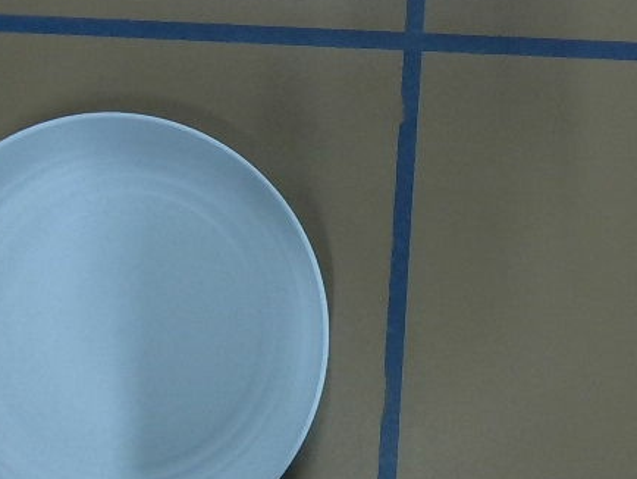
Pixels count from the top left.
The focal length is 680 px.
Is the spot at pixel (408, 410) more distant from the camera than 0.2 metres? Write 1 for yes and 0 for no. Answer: 1
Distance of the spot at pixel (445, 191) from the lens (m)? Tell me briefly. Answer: I'd estimate 0.368 metres.
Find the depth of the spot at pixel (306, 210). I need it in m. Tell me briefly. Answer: It's roughly 0.376 metres from the lens.
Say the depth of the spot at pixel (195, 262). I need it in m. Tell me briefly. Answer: Maybe 0.377 metres.
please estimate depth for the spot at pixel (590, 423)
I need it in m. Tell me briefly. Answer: It's about 0.363 metres away.
